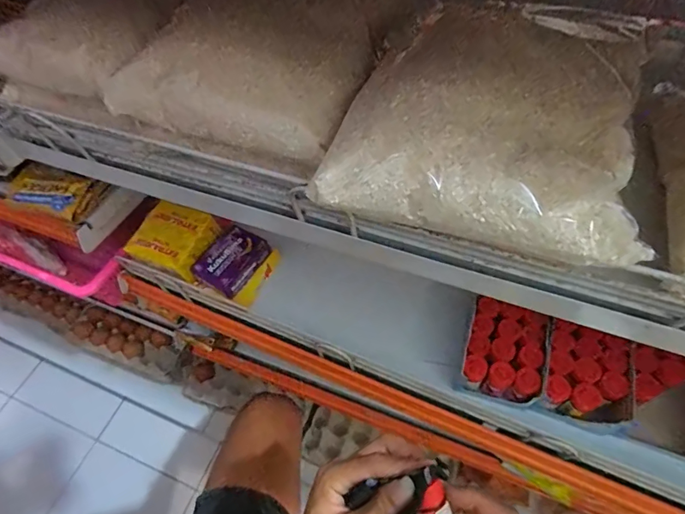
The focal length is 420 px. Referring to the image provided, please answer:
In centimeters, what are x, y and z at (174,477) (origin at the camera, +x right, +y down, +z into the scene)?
(-40.4, 53.0, 99.9)

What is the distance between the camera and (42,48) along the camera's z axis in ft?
1.013

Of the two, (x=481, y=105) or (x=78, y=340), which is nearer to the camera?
(x=481, y=105)

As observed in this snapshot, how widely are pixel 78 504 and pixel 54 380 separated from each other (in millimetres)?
347

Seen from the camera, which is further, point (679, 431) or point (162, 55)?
point (679, 431)

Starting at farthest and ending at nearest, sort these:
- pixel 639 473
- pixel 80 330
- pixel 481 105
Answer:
pixel 80 330 > pixel 639 473 > pixel 481 105

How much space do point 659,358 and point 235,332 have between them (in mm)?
478

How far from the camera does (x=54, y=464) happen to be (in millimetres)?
1031

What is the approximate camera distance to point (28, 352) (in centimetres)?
118.2

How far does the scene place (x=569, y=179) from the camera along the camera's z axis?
19.3 cm

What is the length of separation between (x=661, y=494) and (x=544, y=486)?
0.541 feet

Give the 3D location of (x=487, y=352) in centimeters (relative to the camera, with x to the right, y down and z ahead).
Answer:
(15.1, 9.9, 43.2)

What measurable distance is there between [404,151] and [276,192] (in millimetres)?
106

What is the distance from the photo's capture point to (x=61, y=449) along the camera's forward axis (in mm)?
1049

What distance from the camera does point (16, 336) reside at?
46.50 inches

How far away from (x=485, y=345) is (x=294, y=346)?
22.3 centimetres

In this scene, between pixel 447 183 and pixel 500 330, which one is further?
pixel 500 330

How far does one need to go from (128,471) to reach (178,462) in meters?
0.124

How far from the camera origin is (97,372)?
1110 millimetres

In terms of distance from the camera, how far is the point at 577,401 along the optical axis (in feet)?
1.336

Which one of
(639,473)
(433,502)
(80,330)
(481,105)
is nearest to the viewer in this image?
(481,105)

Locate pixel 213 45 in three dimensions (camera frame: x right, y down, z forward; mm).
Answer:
(-80, -132, 259)

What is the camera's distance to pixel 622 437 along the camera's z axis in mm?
419
